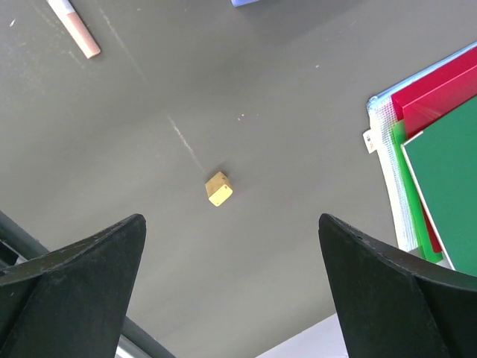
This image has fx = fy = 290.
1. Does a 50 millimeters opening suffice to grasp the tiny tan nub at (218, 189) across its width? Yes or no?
yes
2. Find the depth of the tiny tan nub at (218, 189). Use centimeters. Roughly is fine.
28 centimeters
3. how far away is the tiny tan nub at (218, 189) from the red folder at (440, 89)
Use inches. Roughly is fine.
10 inches
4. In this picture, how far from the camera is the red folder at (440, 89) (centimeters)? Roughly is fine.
29 centimeters
